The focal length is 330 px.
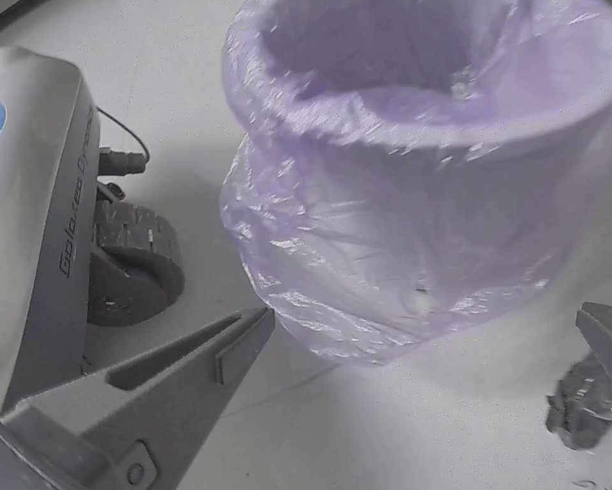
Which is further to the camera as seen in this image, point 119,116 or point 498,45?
point 119,116

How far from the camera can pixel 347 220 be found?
0.14 metres

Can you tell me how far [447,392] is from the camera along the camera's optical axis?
26.7cm

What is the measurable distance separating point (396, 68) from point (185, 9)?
908 mm

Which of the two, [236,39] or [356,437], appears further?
[356,437]

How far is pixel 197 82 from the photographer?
0.60 m

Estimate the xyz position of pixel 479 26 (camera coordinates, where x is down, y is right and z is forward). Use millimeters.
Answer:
(-170, 129, 195)

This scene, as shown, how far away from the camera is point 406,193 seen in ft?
0.38

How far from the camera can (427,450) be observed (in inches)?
9.90

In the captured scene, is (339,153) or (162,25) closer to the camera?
(339,153)

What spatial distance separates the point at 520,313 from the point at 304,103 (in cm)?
27.9

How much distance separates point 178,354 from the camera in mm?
76

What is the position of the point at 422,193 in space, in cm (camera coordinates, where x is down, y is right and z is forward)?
(-1.8, 4.2, 11.5)

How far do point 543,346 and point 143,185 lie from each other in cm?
53.3

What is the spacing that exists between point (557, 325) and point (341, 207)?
26.1 centimetres

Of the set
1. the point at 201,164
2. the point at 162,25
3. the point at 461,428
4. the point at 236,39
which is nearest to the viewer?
the point at 236,39

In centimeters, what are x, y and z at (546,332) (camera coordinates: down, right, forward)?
(9.6, 21.0, 25.5)

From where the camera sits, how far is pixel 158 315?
372 millimetres

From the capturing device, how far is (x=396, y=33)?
244 millimetres

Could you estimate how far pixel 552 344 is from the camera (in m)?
0.25

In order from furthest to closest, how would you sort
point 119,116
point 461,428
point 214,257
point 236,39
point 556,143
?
point 119,116 > point 214,257 > point 461,428 > point 236,39 > point 556,143

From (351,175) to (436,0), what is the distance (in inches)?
8.60

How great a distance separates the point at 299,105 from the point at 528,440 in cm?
30.4
